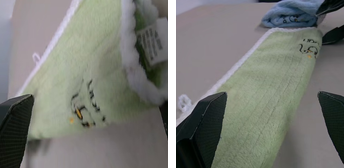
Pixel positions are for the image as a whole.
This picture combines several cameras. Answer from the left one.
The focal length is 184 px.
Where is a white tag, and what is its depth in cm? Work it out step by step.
Location: (157, 43)
Edges: (150, 24), (161, 61)
Span in pixels = √((161 - 150)² + (61 - 24)²) = 39 px
Actual span ≈ 1.8 cm
Depth = focal length × actual span / span in pixels = 184 × 1.8 / 39 = 8.5 cm
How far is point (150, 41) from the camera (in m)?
0.083
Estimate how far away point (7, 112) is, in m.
0.071
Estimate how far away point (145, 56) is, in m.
0.083
